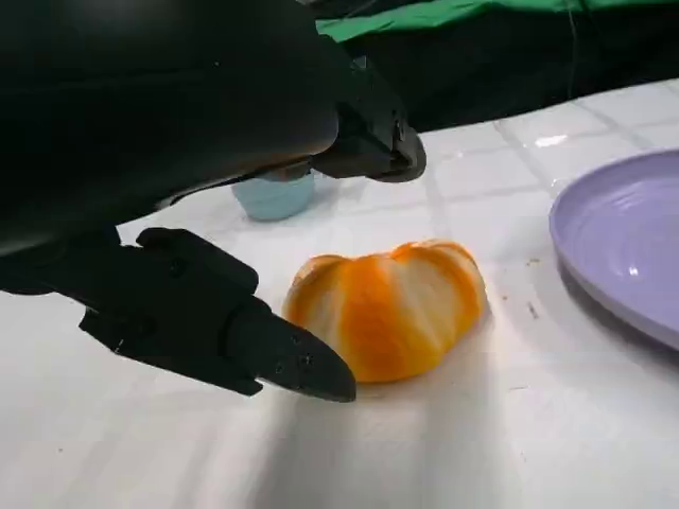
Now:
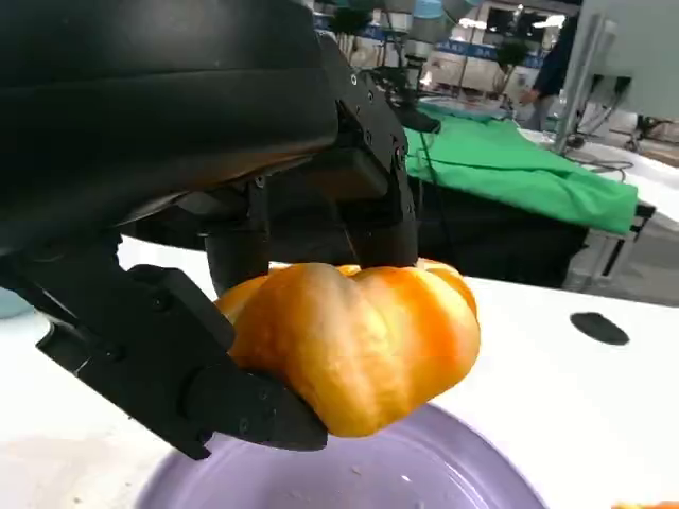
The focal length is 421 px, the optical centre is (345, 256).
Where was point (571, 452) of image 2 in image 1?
out of view
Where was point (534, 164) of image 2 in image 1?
out of view
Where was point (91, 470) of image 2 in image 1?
hidden
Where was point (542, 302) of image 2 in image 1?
out of view
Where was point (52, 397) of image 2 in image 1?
[387, 246]
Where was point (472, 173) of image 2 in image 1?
out of view
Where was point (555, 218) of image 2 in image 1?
out of view
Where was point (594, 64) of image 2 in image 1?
out of view
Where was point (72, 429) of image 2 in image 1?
hidden
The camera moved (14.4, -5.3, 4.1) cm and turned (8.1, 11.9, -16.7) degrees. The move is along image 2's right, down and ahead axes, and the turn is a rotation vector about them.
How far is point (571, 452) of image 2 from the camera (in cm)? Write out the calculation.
Same point in image 1: out of view, so can't triangulate
Depth: about 27.8 cm
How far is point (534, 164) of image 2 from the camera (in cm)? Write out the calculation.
Same point in image 1: out of view, so can't triangulate
Depth: about 69.3 cm
